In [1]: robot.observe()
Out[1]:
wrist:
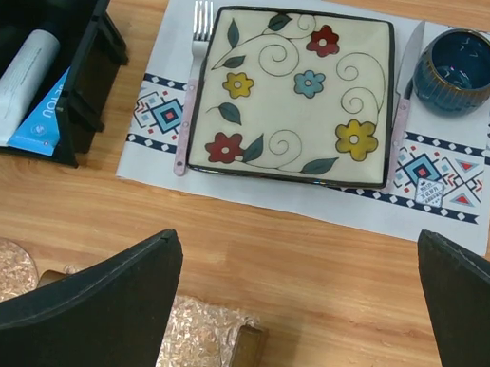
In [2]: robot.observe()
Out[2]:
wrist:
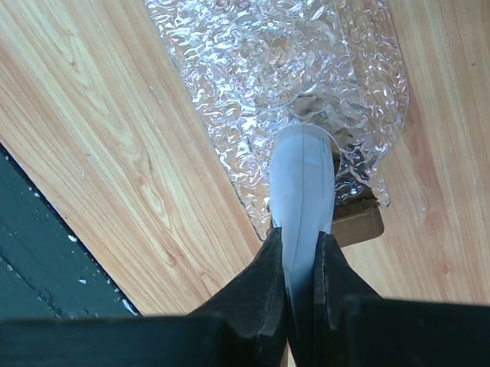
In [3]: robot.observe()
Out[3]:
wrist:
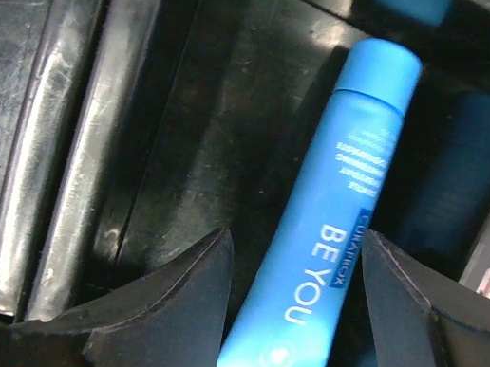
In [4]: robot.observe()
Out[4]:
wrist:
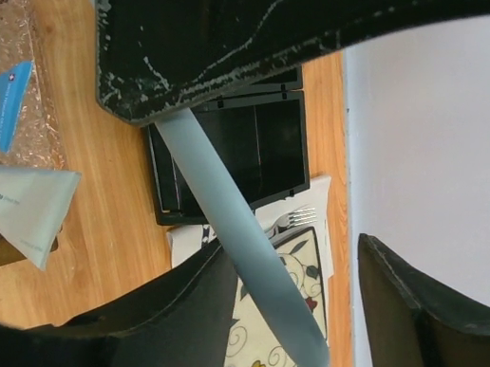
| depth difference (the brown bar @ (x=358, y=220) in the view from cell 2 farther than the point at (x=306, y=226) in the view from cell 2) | 2.8 inches. |
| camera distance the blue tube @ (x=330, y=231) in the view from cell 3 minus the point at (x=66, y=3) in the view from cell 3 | 2.2 inches. |
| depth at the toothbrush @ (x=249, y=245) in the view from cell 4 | 4.3 inches. |
